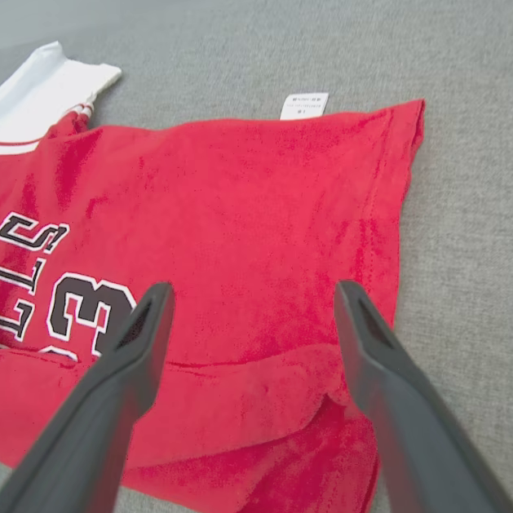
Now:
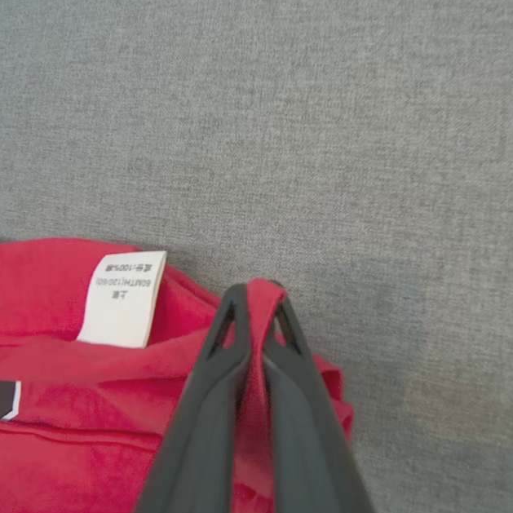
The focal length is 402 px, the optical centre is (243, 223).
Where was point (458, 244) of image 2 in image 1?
[485, 405]
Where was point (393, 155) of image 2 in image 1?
[432, 325]
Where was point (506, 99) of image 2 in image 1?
out of view
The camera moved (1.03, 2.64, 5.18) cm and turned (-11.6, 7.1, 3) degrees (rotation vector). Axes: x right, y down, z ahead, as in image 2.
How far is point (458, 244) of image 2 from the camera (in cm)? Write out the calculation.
Same point in image 1: (485, 405)
Lens distortion: small
Without the rotation = (485, 405) rotated by (11.6, -7.1, -3) degrees = (415, 296)
Shift in y = 296 − 244 = 52 px
Pixels from centre = 296 − 223 = 73 px
Depth = (focal length × move down − pixels from centre × move ahead) ÷ shift = (402 × 2.64 − 73 × 5.18) ÷ 52 = (1061.28 − 378.14) ÷ 52 = 683.14 ÷ 52 = 13.1 cm
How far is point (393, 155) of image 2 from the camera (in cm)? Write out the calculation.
Same point in image 1: (432, 325)
Lens distortion: small
Without the rotation = (432, 325) rotated by (11.6, -7.1, -3) degrees = (373, 231)
Shift in y = 231 − 155 = 76 px
Pixels from centre = 231 − 223 = 8 px
Depth = (focal length × move down − pixels from centre × move ahead) ÷ shift = (402 × 2.64 − 8 × 5.18) ÷ 76 = (1061.28 − 41.44) ÷ 76 = 1019.84 ÷ 76 = 13.4 cm
